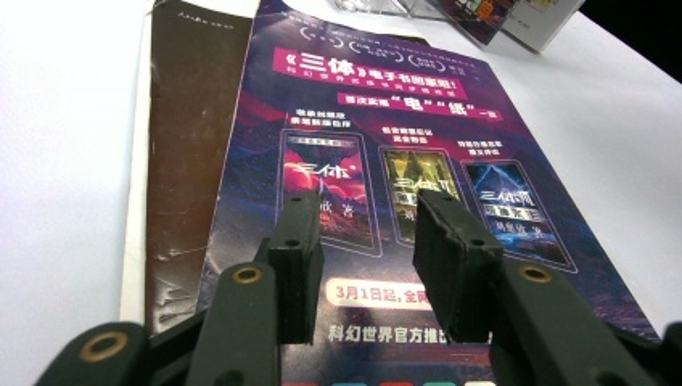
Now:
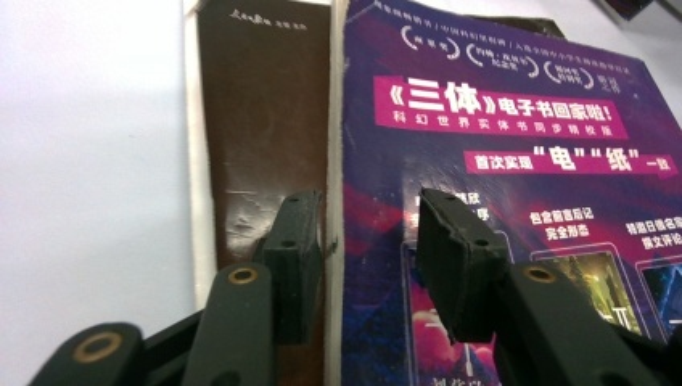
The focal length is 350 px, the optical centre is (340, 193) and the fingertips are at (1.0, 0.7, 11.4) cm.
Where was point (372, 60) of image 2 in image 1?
[275, 40]
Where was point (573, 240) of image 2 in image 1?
[414, 144]
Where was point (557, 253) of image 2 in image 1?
[399, 148]
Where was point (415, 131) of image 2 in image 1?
[302, 78]
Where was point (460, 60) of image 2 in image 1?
[343, 48]
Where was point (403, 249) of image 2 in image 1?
[282, 132]
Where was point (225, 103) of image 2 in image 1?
[168, 58]
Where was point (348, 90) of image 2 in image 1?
[253, 50]
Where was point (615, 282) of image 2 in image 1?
[442, 167]
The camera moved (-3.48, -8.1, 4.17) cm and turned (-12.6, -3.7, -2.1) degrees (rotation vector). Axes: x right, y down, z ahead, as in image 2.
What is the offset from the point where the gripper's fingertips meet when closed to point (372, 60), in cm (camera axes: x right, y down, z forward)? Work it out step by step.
In image 1: (275, 40)
Lens distortion: small
With the camera's turn undone = (275, 40) rotated by (12.6, 3.7, 2.1) degrees = (299, -63)
Disparity in y = -63 - 60 = -123 px
Pixels from centre = -63 - 193 = -256 px
Depth = (focal length · move down - pixels from centre · move ahead) / disparity = (350 · (-8.1) - (-256) · 4.17) / (-123) = (-2835 - (-1067.52)) / (-123) = -1767.48 / (-123) = 14.4 cm
Right of the camera = (x - centre x) · depth / focal length = (372 - 340) · 14.4 / 350 = 1.3 cm
Down from the camera = (y - centre y) · depth / focal length = (60 - 193) · 14.4 / 350 = -5.5 cm
From the fingertips = (right, down, depth) - fingertips = (1.3, -5.5, 14.4) - (1.0, 0.7, 11.4) = (0.3, -6.2, 3.0) cm
Is that point where the fingertips would close? no
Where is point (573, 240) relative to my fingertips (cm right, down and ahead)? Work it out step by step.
In image 1: (414, 144)
Lens distortion: small
With the camera's turn undone = (414, 144) rotated by (12.6, 3.7, 2.1) degrees = (446, 64)
Disparity in y = 64 - 240 = -176 px
Pixels from centre = 64 - 193 = -129 px
Depth = (focal length · move down - pixels from centre · move ahead) / disparity = (350 · (-8.1) - (-129) · 4.17) / (-176) = (-2835 - (-537.93)) / (-176) = -2297.07 / (-176) = 13.1 cm
Right of the camera = (x - centre x) · depth / focal length = (573 - 340) · 13.1 / 350 = 8.7 cm
Down from the camera = (y - centre y) · depth / focal length = (240 - 193) · 13.1 / 350 = 1.8 cm
From the fingertips = (right, down, depth) - fingertips = (8.7, 1.8, 13.1) - (1.0, 0.7, 11.4) = (7.7, 1.1, 1.7) cm
Is that point where the fingertips would close? no
